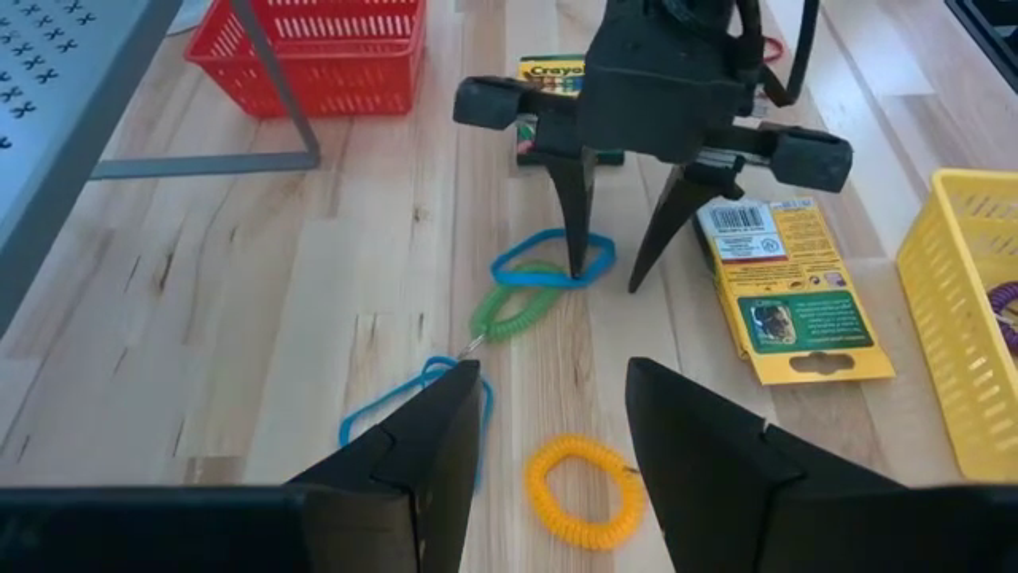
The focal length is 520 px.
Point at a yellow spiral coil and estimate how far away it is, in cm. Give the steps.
Pixel: (595, 535)
Edge pixels: (540, 448), (629, 537)
Size in pixels = sqrt((629 - 540)**2 + (537 - 448)**2) = 126 px
Actual size ~ 5.5 cm
Depth = focal length * actual size / size in pixels = 520 * 5.5 / 126 = 22.7 cm
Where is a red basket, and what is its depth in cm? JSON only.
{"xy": [366, 66], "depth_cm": 33.1}
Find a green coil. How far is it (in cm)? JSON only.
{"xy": [497, 328], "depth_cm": 28.4}
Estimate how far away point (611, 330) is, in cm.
28.2
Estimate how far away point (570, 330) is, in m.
0.28
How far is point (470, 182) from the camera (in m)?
0.34
